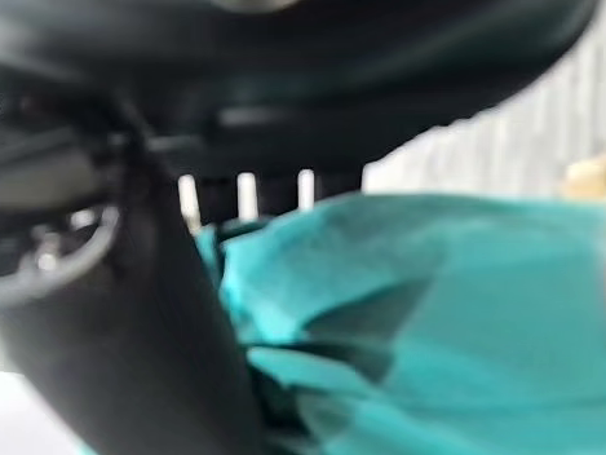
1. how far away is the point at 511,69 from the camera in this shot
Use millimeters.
72
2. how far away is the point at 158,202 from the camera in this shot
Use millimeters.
72
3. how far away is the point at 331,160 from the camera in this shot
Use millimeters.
93
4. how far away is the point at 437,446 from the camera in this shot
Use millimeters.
90
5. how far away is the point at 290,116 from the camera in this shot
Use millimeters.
74
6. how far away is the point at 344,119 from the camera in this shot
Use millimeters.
77
